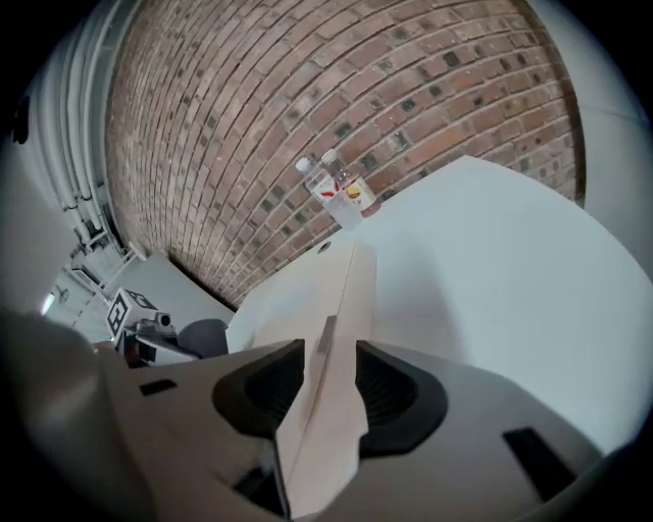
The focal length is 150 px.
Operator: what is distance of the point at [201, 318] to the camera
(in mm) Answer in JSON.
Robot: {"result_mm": 916}
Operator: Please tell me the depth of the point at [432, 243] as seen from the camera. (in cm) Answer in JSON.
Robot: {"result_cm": 20.1}
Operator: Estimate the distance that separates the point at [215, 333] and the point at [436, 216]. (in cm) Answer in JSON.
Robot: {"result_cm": 37.5}
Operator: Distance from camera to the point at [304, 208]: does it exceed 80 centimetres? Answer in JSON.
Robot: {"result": false}
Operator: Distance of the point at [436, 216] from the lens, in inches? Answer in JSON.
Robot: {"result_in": 8.9}
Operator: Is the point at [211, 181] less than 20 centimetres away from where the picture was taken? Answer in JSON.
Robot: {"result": false}
